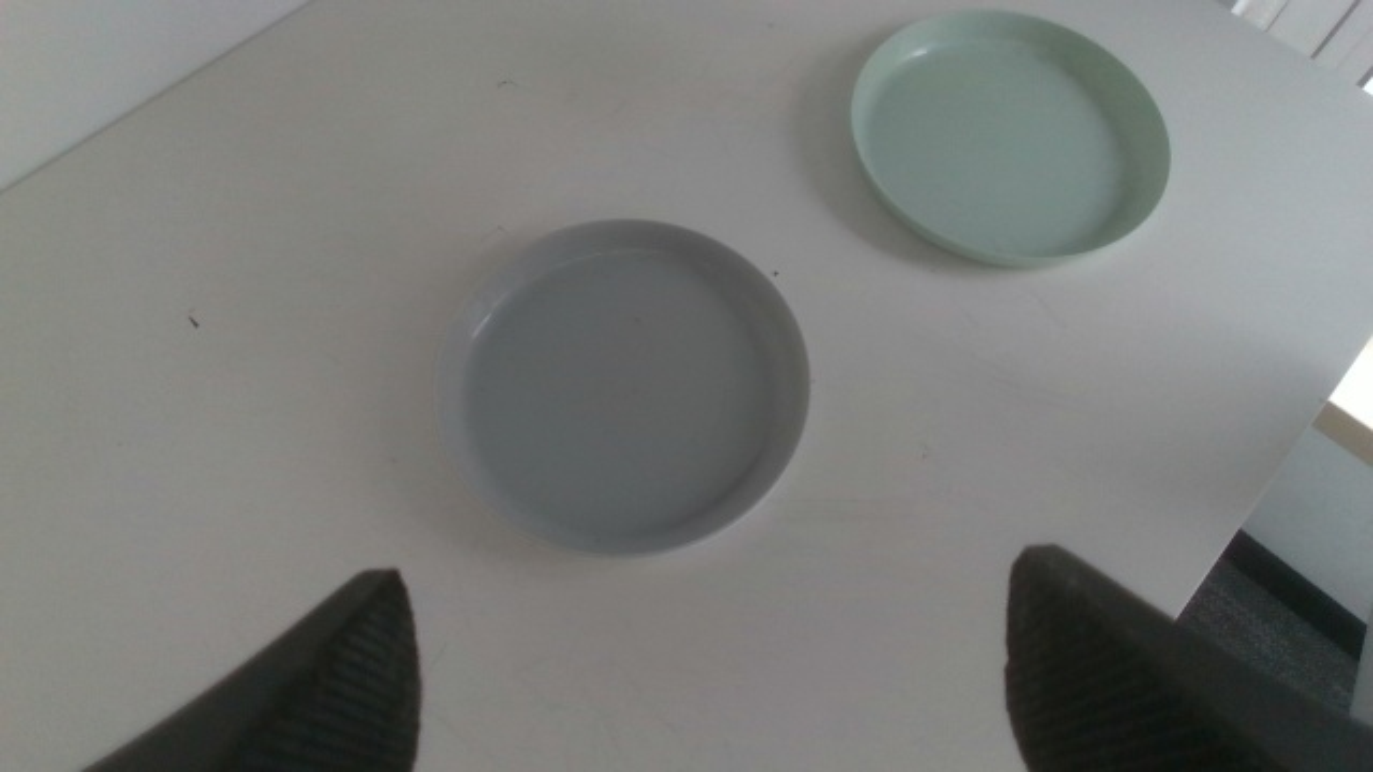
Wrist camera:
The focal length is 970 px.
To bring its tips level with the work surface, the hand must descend 33cm.
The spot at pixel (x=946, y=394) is 0cm above the work surface.
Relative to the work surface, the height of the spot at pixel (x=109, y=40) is 5cm.
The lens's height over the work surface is 45cm.
